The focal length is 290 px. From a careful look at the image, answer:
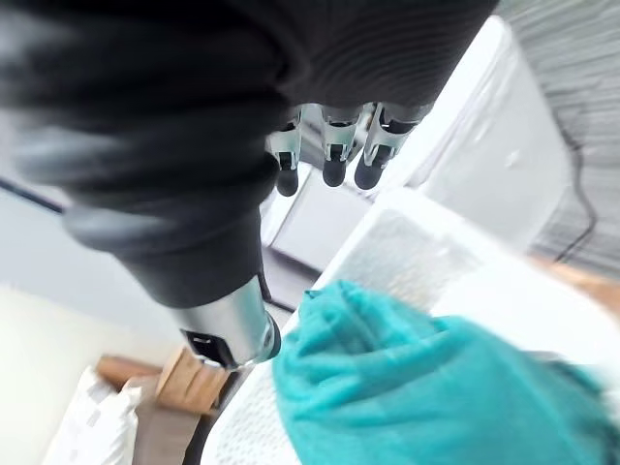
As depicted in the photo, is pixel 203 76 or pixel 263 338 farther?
pixel 263 338

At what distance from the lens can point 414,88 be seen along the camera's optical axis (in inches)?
3.41

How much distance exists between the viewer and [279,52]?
0.05m

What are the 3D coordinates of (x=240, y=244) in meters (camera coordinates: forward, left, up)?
(0.065, 0.014, 0.000)

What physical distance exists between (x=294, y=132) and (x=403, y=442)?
15.4cm

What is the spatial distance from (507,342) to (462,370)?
3.1 cm

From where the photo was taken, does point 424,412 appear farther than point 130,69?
Yes

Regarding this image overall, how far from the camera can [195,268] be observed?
6.2 centimetres

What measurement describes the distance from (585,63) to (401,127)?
3.948 feet

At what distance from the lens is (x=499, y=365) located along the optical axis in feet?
0.46

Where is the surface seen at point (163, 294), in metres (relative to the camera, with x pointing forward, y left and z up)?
(0.065, 0.031, -0.011)

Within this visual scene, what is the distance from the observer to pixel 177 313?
2.74 inches

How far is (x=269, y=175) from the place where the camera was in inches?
2.46

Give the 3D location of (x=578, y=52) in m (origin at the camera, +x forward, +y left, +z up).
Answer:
(0.898, -0.882, 0.607)

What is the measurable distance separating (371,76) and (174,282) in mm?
71

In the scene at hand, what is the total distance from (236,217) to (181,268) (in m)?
0.02

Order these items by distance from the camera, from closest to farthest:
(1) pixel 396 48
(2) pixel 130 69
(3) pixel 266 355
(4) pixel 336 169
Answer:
(2) pixel 130 69, (1) pixel 396 48, (3) pixel 266 355, (4) pixel 336 169

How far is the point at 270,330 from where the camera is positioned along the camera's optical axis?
4.00 inches

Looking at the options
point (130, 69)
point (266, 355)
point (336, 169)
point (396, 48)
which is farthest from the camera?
point (336, 169)

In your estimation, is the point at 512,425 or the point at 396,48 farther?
the point at 512,425

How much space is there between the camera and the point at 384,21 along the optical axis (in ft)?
0.20

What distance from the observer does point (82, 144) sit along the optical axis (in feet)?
0.15
